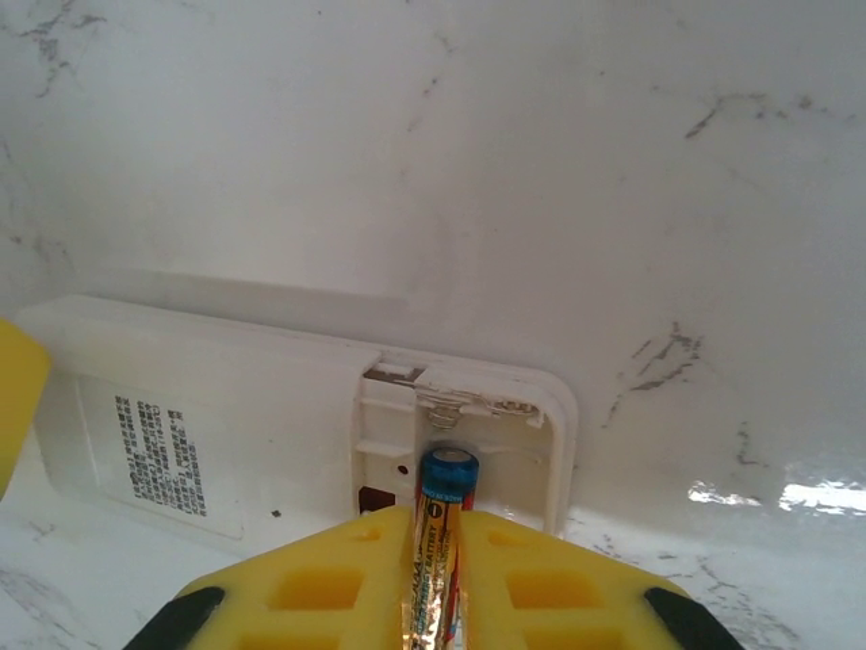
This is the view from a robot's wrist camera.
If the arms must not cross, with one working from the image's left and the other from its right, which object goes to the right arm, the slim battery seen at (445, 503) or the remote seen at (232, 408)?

the slim battery

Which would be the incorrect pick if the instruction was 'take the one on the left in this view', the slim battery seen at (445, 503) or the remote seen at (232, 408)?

the slim battery

